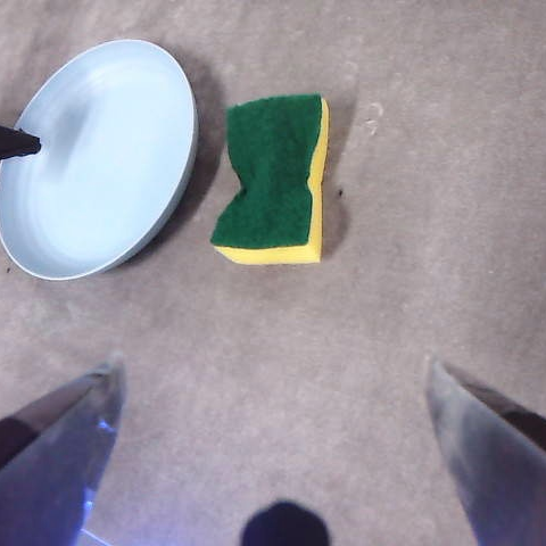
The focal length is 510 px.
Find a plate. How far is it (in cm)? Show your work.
Position in the image: (80, 205)
Endpoints: (51, 279), (145, 42)
Apparent size = √((145 − 51)² + (279 − 42)²) = 255 px
True size ≈ 19.8 cm
Depth = focal length × true size ÷ apparent size = 510 × 19.8 ÷ 255 = 39.6 cm
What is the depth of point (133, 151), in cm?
41.1
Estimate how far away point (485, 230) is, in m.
0.28
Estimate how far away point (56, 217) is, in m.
0.43
